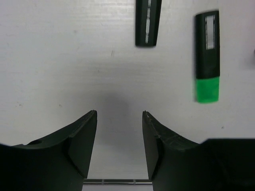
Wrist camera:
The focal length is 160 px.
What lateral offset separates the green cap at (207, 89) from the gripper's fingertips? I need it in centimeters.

right 10.6 centimeters

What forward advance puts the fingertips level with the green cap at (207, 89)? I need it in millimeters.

44 millimeters

